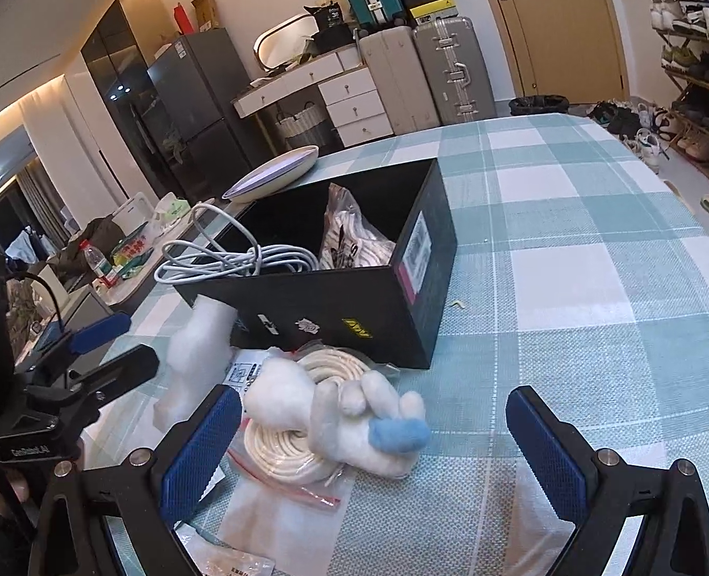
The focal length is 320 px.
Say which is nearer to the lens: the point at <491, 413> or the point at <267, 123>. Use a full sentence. Of the point at <491, 413> and the point at <267, 123>, the lower depth value goes to the point at <491, 413>.
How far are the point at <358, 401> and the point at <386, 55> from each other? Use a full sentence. The straight-line distance between the point at <358, 401> and the point at <386, 55> is 1.959 metres.
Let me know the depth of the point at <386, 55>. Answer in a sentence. The distance between the camera and the point at <386, 55> comes out to 1.497 metres.
